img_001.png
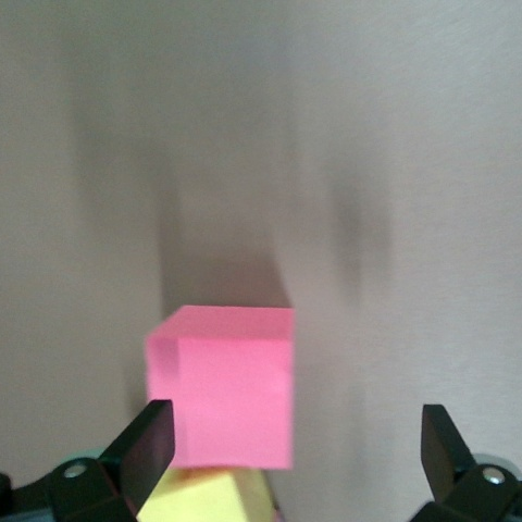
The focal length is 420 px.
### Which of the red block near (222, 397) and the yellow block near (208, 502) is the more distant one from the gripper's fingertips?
the yellow block

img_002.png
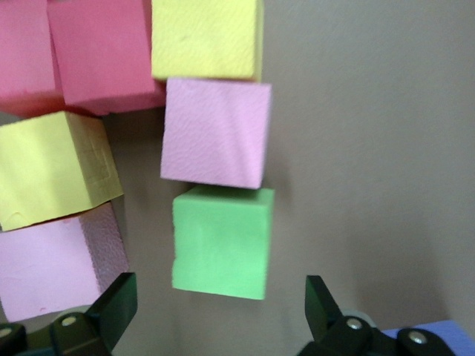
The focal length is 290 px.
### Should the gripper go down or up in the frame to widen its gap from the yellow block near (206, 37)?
down

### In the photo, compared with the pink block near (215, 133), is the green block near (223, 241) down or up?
down

